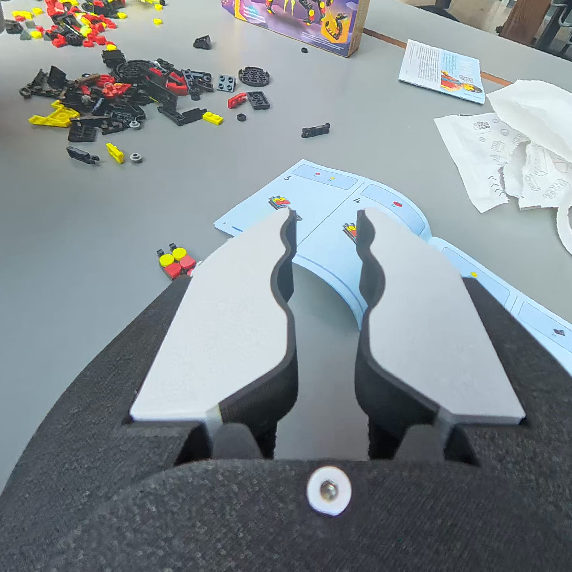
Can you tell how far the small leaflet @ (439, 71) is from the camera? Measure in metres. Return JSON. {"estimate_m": 0.396}
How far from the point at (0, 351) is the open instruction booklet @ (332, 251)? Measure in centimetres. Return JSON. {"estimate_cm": 17.7}
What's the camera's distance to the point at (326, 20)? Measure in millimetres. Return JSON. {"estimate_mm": 380}
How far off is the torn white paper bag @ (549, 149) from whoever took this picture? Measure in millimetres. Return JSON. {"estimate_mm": 269}
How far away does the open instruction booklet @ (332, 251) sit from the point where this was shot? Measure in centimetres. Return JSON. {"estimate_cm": 22.0}
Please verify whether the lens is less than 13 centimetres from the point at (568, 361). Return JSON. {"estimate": false}
